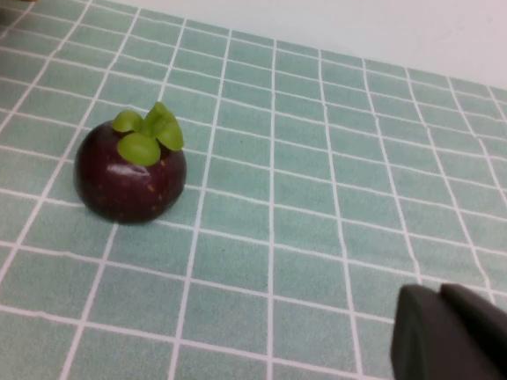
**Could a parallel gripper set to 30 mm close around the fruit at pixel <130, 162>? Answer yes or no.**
No

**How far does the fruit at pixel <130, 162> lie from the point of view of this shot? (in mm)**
291 mm

